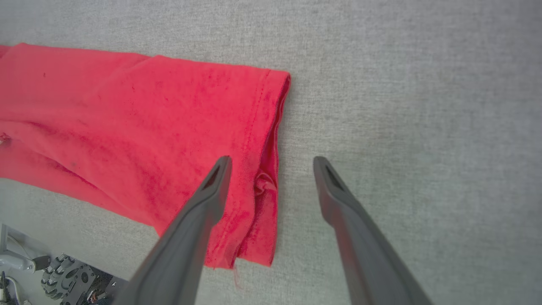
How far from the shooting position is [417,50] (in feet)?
0.395

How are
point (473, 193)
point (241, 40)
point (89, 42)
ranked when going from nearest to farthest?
point (473, 193) → point (241, 40) → point (89, 42)

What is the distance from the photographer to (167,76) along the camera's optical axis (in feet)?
0.512

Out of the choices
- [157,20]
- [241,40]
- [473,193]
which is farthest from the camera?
[157,20]

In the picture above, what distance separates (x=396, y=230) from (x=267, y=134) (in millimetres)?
98

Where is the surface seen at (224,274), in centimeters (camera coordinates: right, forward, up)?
(-3.4, 15.7, -9.5)

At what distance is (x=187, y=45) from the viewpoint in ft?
0.523

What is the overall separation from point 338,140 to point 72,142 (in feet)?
0.735

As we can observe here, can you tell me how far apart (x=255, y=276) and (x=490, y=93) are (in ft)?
0.615

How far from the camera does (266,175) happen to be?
13.9 centimetres

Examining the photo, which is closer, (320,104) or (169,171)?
(320,104)

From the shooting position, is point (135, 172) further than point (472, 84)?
Yes

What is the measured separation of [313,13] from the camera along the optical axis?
0.136 meters

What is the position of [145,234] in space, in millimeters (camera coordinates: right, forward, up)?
(-107, 177, -72)

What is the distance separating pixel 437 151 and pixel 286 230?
104 millimetres

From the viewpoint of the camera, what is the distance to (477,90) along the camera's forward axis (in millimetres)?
112

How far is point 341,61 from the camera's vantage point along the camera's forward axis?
0.429 feet

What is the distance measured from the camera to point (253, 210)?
0.459ft

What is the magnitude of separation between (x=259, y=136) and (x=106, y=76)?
0.498 ft

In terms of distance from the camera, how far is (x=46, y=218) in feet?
0.723

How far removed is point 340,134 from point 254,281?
12.2 cm

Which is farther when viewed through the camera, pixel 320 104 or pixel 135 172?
pixel 135 172

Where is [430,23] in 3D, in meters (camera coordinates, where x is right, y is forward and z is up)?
(0.097, 0.119, 0.077)
